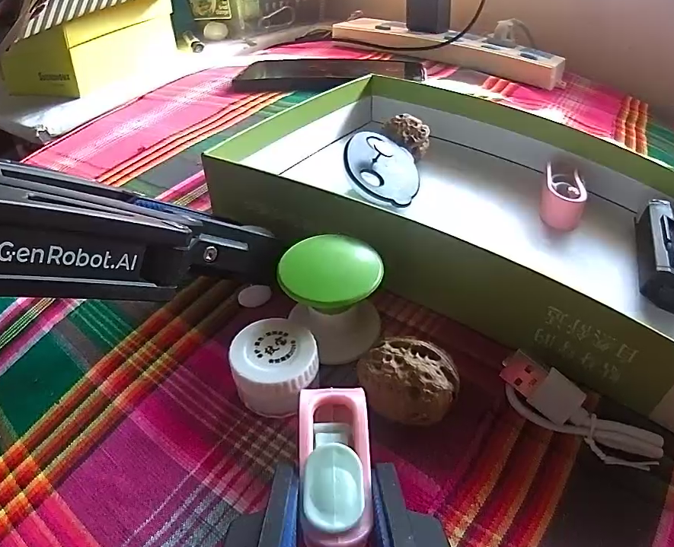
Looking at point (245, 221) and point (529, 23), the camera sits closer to point (245, 221).
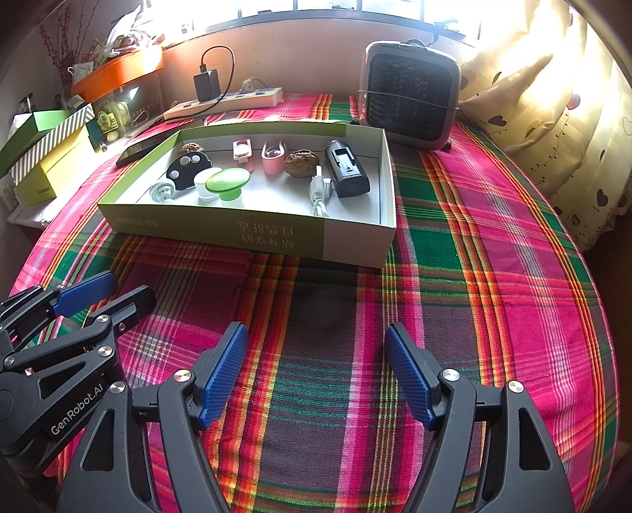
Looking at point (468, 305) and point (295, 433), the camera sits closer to point (295, 433).
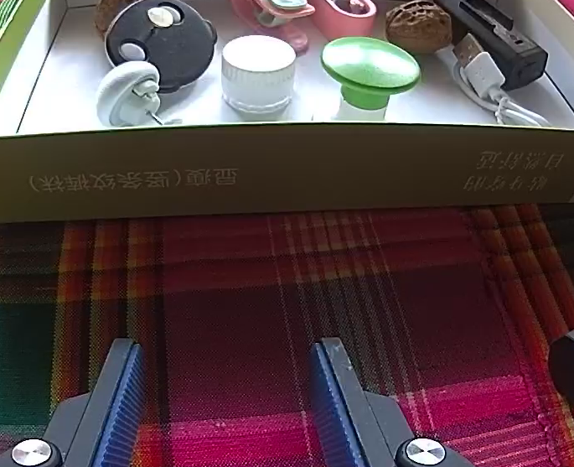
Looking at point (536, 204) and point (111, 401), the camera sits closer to point (111, 401).
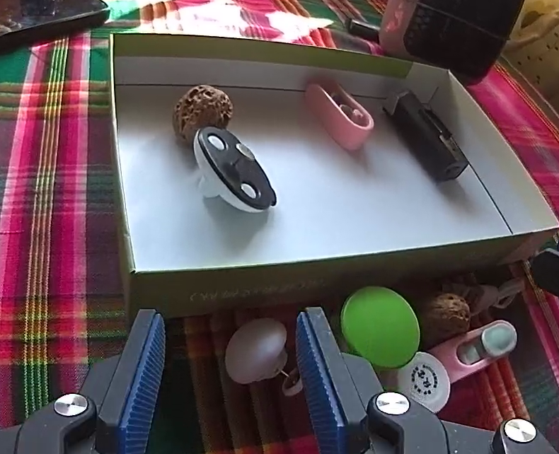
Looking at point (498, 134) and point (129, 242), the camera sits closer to point (129, 242).
